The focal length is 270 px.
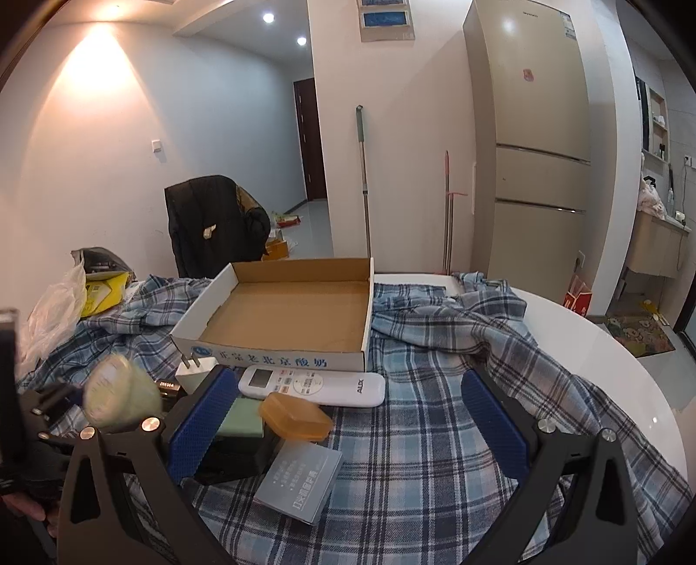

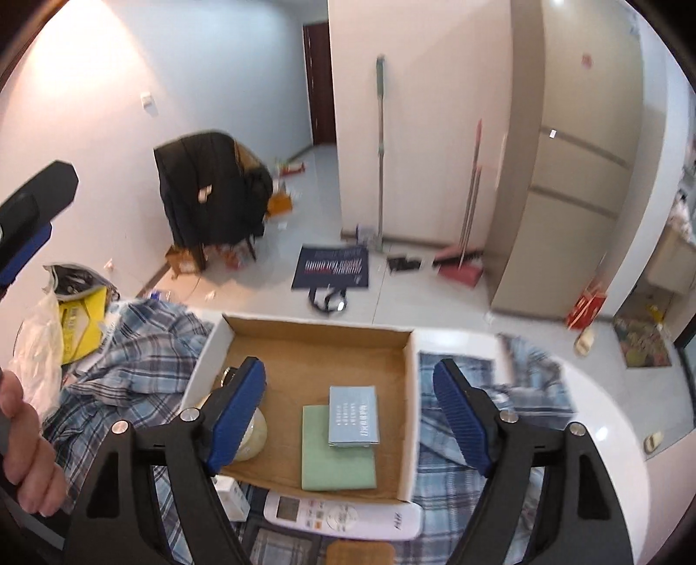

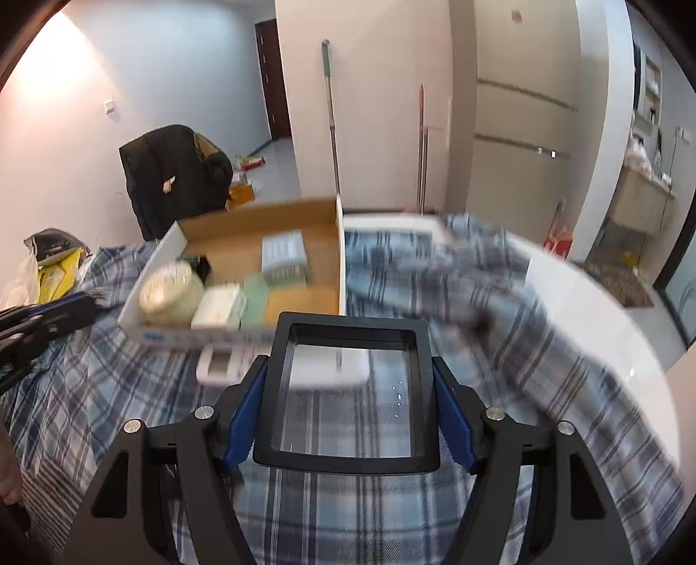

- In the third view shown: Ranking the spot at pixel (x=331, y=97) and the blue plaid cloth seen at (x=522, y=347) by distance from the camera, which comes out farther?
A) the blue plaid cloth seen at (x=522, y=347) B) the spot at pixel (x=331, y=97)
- B)
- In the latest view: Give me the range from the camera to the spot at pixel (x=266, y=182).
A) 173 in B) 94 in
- B)
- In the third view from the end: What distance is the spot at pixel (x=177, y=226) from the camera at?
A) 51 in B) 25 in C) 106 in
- A)
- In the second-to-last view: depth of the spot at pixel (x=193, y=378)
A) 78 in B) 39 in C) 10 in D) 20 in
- C)
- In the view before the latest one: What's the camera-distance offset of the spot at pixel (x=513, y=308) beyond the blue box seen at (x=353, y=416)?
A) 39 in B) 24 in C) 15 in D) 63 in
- A)
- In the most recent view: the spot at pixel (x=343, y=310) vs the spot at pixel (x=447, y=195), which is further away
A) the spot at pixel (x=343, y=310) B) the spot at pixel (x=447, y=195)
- B)
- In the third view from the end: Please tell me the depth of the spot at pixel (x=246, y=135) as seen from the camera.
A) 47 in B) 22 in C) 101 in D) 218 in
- C)
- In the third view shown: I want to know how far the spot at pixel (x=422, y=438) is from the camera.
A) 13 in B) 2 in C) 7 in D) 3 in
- D)
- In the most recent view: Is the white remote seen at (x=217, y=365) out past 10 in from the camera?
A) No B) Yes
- A)
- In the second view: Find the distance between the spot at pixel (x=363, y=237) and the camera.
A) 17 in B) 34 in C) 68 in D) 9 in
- C)
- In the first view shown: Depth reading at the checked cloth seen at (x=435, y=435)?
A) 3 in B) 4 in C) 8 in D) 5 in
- C)
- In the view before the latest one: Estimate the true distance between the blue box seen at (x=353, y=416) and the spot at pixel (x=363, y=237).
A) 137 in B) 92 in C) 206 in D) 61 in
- D)
